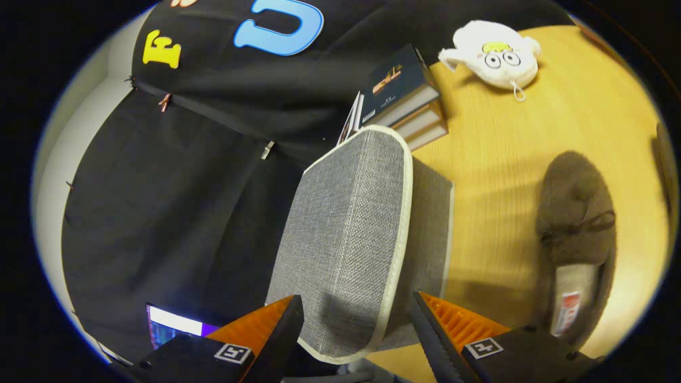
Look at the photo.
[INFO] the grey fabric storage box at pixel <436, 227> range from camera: 0.256 meters
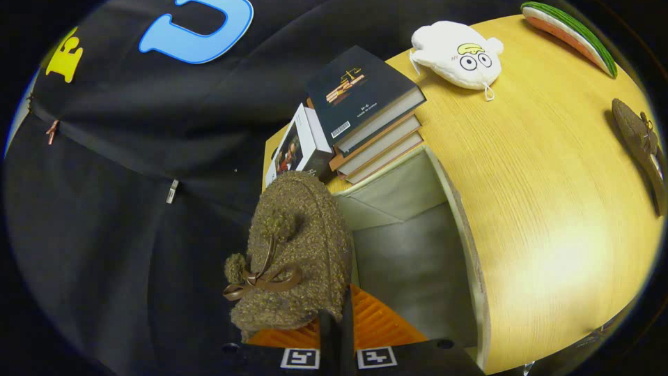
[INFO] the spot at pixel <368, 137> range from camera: 0.341 meters
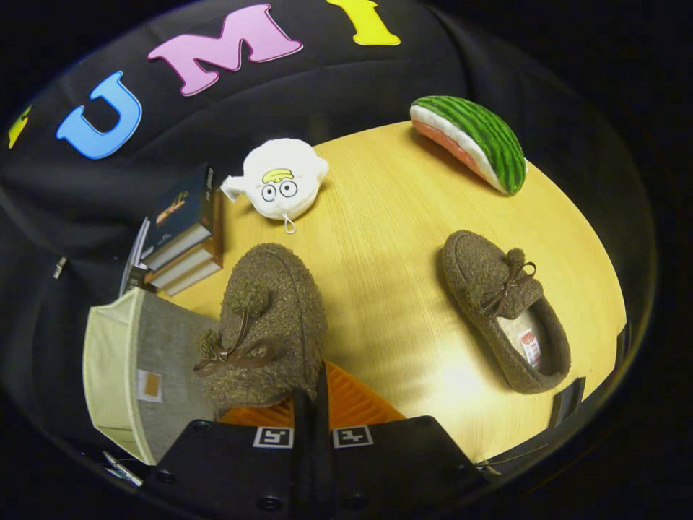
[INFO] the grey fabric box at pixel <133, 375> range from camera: 0.127 meters
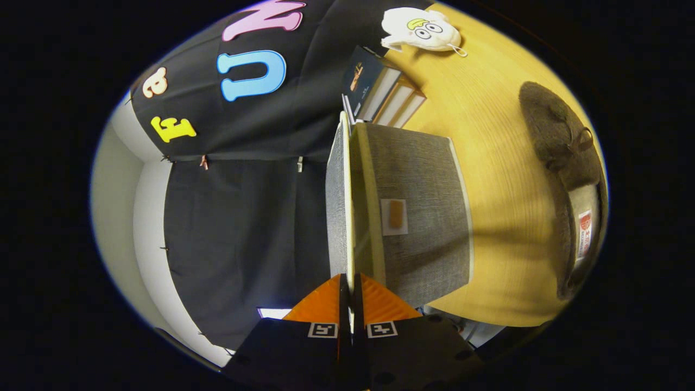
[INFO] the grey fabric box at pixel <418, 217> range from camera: 0.185 meters
